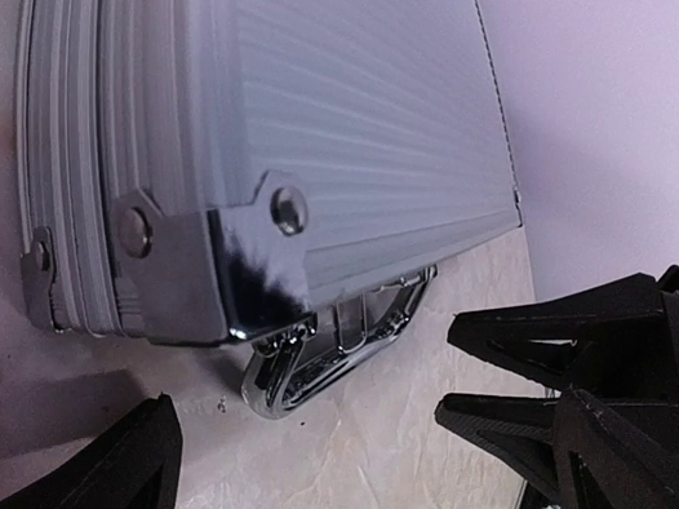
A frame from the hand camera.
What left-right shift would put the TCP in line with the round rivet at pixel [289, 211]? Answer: Should be 1.0 centimetres to the left.
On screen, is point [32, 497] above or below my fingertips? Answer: In the camera image, point [32, 497] is below the fingertips.
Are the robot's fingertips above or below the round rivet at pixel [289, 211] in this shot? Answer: The robot's fingertips appear below the round rivet at pixel [289, 211] in the shot.
